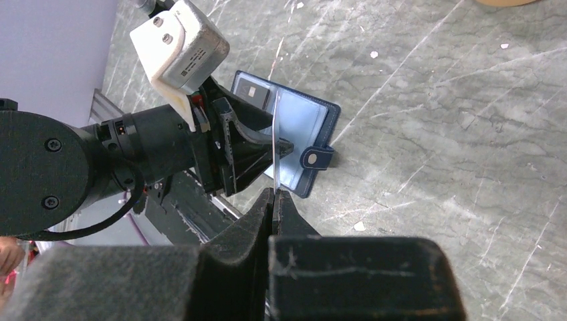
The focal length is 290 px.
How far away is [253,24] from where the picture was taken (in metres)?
0.363

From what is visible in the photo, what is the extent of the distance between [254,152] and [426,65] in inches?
6.43

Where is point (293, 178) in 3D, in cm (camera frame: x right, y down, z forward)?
(0.5, 2.0, 30.7)

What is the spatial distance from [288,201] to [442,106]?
0.569 ft

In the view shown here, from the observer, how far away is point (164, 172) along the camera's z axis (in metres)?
0.229

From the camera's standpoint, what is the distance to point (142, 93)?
54.4 centimetres

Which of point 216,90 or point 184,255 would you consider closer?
point 184,255

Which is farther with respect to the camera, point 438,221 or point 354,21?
point 354,21

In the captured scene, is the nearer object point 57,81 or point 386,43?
point 386,43

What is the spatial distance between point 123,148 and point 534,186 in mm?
287

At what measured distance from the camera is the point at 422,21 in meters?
0.240

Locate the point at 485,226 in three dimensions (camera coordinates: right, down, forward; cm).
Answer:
(14.4, 4.9, 21.1)

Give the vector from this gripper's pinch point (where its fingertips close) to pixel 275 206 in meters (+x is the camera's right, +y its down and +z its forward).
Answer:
(0.001, 0.000, -0.034)

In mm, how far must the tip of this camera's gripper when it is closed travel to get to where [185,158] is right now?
110

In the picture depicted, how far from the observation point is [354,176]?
0.276 m

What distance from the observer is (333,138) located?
0.290 metres

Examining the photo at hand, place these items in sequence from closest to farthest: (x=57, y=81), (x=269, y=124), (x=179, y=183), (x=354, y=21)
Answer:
(x=354, y=21) < (x=269, y=124) < (x=179, y=183) < (x=57, y=81)

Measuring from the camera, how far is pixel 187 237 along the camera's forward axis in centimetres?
43.3

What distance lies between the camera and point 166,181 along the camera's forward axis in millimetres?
468

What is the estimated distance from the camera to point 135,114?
22.1 cm

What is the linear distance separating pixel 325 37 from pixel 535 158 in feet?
0.682

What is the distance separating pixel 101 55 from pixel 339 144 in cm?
64.5

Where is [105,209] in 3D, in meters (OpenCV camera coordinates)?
(-0.389, 0.107, 0.612)

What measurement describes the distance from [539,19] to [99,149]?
29.8 cm

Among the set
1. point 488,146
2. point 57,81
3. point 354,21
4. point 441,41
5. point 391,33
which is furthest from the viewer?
point 57,81

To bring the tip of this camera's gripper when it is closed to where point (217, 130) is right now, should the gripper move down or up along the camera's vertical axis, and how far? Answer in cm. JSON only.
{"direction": "up", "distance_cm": 4.0}

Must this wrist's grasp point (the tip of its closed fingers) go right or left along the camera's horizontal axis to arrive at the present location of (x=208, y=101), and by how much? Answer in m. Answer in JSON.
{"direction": "left", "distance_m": 0.053}
